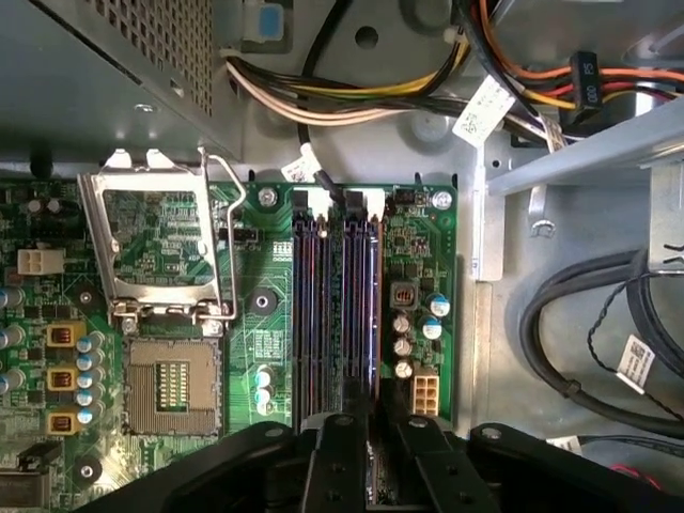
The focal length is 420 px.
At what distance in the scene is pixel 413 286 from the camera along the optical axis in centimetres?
17.1

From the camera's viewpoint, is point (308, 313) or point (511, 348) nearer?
point (308, 313)

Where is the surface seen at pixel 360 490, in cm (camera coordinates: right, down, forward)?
(0.3, 4.4, 8.0)

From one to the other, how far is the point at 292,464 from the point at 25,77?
0.105 meters

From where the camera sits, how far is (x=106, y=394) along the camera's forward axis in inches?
7.05

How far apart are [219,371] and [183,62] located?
0.117 meters

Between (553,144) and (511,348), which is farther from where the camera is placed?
(511,348)

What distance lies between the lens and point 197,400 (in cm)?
17.7

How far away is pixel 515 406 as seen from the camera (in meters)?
0.195

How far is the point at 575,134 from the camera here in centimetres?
15.5

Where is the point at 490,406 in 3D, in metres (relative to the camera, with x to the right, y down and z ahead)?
(0.068, 0.068, 0.195)

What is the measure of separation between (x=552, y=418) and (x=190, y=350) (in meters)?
0.165

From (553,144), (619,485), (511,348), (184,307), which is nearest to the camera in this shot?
(619,485)

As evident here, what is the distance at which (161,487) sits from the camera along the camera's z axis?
8.1cm

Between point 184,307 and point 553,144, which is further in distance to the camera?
point 184,307

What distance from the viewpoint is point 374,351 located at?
0.496 ft

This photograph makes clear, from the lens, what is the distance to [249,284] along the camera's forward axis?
17.7cm

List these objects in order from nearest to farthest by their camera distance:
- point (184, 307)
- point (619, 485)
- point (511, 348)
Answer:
point (619, 485)
point (184, 307)
point (511, 348)

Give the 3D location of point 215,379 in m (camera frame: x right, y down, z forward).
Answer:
(-0.053, 0.050, 0.176)

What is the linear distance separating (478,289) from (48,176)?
0.196 m

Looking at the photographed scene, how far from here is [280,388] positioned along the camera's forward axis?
7.05 inches

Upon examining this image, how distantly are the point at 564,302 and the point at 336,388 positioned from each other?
4.39 inches

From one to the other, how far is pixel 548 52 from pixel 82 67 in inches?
5.90
